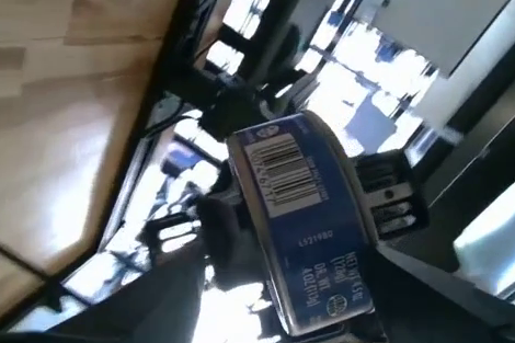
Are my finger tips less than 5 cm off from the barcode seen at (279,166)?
Yes
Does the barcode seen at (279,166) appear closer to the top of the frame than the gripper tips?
Yes
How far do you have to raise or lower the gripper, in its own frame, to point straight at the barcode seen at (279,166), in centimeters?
2.6 up
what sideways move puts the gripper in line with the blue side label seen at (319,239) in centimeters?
0.8 right
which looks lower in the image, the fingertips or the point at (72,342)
The point at (72,342)
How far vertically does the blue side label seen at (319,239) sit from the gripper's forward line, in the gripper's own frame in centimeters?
0.7 up
